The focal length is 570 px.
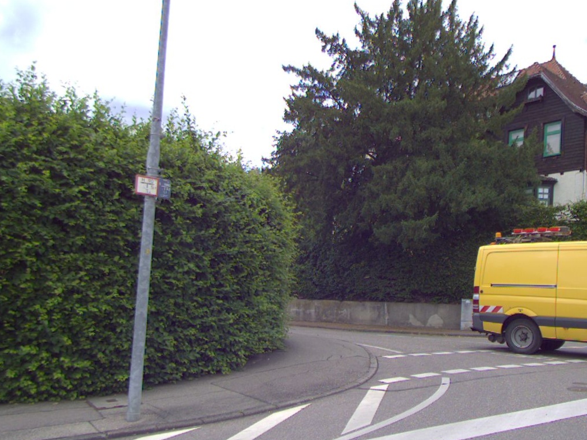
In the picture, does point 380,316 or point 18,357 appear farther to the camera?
point 380,316

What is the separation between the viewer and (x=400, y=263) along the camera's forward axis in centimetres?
2451

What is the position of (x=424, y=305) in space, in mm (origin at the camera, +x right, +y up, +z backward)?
(5552, -3490, -23757)

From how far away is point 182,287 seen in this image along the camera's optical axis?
8271 millimetres

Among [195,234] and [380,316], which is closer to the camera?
[195,234]

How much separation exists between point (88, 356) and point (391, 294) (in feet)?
61.6

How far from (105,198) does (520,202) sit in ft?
61.2

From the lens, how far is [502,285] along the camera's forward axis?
12.4 meters

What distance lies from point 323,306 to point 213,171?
18312 mm

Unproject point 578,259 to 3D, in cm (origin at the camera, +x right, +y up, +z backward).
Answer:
(584, -79, -1151)

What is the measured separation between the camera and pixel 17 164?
669 centimetres

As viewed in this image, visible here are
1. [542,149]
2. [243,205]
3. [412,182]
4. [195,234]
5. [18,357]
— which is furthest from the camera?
[542,149]

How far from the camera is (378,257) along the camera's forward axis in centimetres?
2492

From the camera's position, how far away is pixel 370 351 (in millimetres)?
11100

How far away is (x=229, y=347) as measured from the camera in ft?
29.1

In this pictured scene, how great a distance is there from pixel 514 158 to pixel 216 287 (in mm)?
16142

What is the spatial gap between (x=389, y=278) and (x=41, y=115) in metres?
18.6

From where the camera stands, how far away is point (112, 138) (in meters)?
8.26

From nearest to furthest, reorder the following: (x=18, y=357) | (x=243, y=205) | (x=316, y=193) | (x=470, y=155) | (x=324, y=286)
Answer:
(x=18, y=357) < (x=243, y=205) < (x=470, y=155) < (x=316, y=193) < (x=324, y=286)

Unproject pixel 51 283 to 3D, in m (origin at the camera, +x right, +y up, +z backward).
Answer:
(-3.03, -0.78, -7.09)

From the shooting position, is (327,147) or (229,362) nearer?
(229,362)

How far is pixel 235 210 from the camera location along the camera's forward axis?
31.5 ft

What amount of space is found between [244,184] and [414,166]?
37.4ft
